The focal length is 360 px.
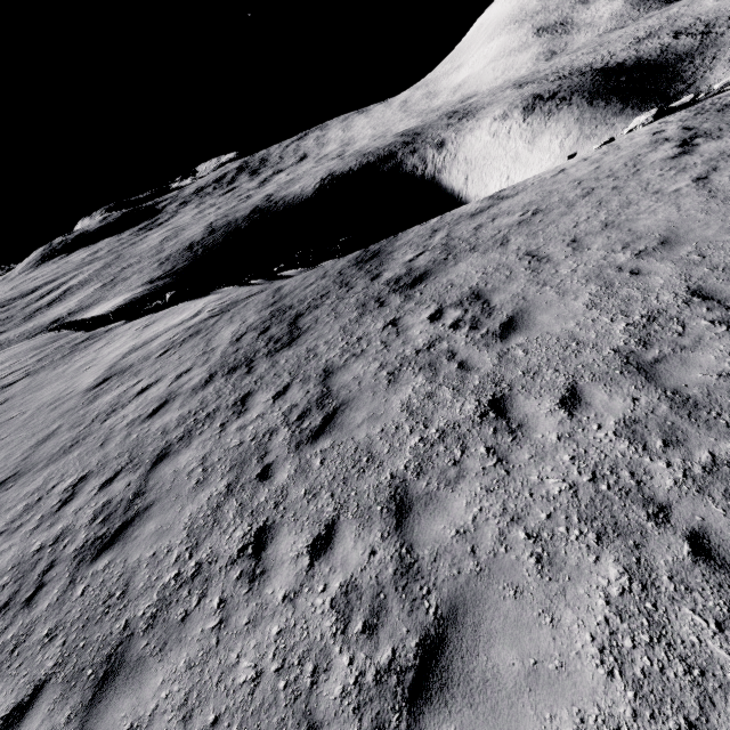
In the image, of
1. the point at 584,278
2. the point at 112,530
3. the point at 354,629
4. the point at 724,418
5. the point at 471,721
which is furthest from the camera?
the point at 584,278

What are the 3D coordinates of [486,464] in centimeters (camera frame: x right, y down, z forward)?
(167, 137, 503)

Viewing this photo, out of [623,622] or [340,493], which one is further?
[340,493]

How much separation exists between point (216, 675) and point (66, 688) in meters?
2.14

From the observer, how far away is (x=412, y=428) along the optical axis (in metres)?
6.07

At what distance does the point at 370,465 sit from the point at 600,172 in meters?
13.9

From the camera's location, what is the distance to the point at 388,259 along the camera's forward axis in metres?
13.5

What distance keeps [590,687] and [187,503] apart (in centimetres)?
610

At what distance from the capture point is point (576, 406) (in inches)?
208

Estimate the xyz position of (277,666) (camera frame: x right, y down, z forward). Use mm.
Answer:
(-936, 3237, 3916)

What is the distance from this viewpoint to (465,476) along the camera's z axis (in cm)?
499

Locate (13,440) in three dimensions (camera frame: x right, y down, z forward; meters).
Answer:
(-11.23, 2.42, 11.65)

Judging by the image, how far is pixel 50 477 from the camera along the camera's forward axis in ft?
29.5

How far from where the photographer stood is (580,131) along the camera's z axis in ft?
209

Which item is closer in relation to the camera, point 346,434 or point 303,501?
point 303,501

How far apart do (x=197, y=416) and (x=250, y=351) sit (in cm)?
273

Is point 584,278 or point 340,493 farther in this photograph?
point 584,278

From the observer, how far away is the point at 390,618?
391 centimetres

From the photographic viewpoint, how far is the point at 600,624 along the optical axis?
3.28 metres

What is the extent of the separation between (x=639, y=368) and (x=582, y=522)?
9.12 feet

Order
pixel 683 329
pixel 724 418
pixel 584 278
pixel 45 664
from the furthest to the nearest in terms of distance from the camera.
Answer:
1. pixel 584 278
2. pixel 683 329
3. pixel 45 664
4. pixel 724 418

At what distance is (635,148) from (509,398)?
1420cm

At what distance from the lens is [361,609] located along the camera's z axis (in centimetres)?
409
